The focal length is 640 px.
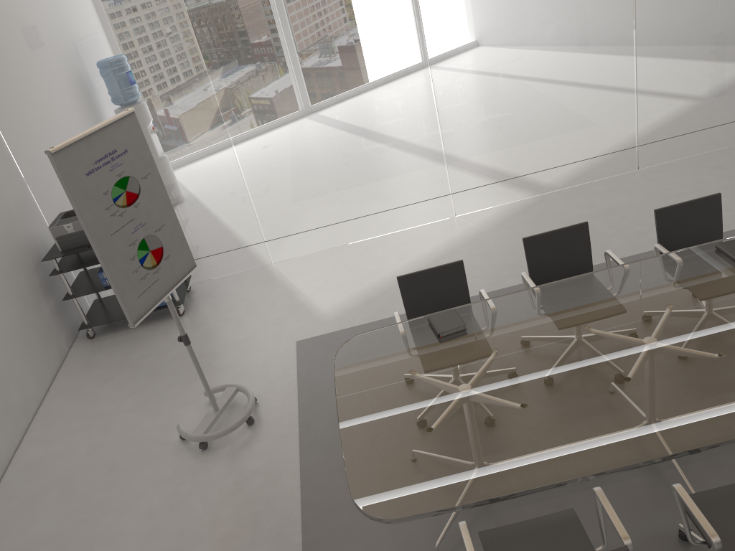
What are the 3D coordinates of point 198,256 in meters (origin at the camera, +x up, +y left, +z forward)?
(0.19, 1.65, 6.22)

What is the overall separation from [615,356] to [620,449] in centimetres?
59

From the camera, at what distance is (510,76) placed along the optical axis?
5759mm

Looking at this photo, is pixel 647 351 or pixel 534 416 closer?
pixel 534 416

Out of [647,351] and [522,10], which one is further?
[522,10]

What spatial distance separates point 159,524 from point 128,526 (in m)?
0.20

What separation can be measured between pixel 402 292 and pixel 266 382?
1.36 metres

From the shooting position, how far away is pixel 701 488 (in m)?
3.08

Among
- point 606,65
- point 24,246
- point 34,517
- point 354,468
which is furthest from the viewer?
point 606,65

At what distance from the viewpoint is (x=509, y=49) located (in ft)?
18.5

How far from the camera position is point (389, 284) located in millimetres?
5469

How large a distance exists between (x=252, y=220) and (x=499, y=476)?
4.17m

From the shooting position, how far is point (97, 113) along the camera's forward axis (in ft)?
18.0

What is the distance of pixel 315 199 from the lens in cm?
609

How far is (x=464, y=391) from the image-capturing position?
9.77 feet

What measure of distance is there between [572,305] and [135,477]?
2.89m

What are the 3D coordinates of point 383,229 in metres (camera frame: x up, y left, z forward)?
(0.45, -0.16, 6.32)

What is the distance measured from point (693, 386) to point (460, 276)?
5.07ft

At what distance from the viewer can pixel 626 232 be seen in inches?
210

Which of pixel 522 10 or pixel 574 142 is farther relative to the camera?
pixel 574 142

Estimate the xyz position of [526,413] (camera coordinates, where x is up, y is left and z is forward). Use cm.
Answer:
(-60, -69, 276)

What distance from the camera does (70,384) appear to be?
521 centimetres

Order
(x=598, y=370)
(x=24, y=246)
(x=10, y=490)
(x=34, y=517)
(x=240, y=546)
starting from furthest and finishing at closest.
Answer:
(x=24, y=246)
(x=10, y=490)
(x=34, y=517)
(x=240, y=546)
(x=598, y=370)
